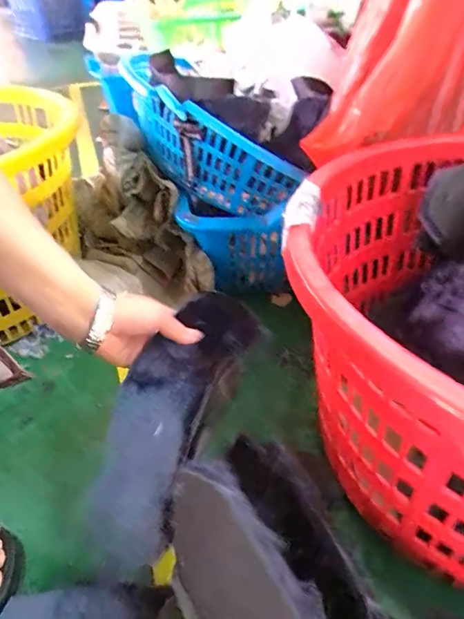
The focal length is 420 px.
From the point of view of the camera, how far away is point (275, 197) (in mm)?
645

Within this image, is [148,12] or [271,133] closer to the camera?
[271,133]

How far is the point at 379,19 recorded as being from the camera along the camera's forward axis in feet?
1.728

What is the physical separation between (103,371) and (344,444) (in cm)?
38.5

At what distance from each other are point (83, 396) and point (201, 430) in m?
0.304

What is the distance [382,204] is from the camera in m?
0.529

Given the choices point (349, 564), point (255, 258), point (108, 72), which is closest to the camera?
point (349, 564)

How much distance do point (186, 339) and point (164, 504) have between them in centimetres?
14.6

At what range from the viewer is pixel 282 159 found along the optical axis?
56.8 centimetres

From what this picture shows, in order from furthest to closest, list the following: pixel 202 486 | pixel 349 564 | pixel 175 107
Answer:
1. pixel 175 107
2. pixel 349 564
3. pixel 202 486

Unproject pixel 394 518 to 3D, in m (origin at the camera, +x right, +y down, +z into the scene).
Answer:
(0.152, 0.195, 0.396)

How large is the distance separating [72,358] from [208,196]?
339 mm

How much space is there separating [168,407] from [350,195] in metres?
0.309

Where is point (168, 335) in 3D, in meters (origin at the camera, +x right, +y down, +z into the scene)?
(-0.061, 0.025, 0.409)

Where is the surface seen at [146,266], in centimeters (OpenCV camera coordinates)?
(-15.2, -7.7, 75.5)

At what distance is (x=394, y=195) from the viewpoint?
53.8 centimetres

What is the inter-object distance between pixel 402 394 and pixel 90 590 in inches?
13.72

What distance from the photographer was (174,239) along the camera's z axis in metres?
0.754

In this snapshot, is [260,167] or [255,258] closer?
[260,167]

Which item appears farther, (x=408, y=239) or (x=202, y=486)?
(x=408, y=239)

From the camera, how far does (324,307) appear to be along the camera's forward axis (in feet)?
0.943

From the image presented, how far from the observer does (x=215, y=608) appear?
0.306m

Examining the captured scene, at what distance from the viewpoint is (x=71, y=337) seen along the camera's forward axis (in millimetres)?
370
